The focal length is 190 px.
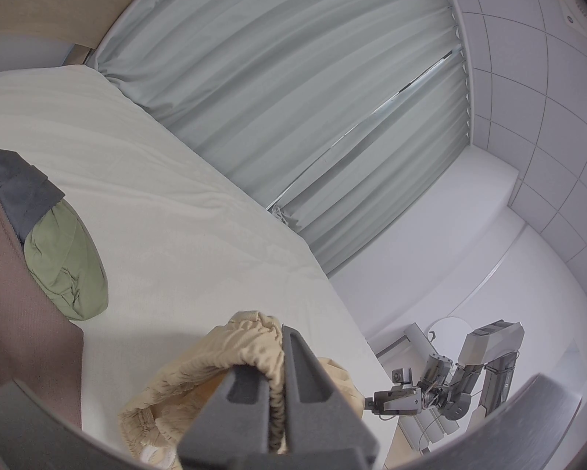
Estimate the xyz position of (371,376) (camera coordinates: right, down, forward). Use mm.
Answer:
(368, 634, 721)

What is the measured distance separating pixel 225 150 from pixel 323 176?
2.440ft

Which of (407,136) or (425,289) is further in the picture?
(425,289)

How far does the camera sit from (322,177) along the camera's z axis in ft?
4.671

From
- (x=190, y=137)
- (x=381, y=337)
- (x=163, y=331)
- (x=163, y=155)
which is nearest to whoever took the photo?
(x=163, y=331)

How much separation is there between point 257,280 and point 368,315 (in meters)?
2.002

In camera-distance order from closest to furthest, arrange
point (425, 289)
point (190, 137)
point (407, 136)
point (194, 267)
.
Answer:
point (194, 267)
point (190, 137)
point (407, 136)
point (425, 289)

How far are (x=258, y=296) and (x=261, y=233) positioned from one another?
440mm

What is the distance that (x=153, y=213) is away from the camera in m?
0.343

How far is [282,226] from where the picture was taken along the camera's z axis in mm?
1405

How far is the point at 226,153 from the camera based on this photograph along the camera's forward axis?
103.5cm

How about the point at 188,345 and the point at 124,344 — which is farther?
the point at 188,345

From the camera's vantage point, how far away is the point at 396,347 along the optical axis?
206.1cm

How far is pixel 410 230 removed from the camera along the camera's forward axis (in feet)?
6.849

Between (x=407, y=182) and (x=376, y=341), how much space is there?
194.6cm

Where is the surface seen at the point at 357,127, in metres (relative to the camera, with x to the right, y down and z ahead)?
(0.481, -0.770, 1.248)

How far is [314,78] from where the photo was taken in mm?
913

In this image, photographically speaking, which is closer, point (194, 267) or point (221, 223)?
point (194, 267)

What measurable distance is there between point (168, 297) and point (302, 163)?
120.8 centimetres

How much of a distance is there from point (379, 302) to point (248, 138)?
2.119 metres

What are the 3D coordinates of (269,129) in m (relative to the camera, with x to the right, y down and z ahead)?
(-0.130, -0.627, 1.032)

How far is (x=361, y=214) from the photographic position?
6.006 feet

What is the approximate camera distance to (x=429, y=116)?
1.367m
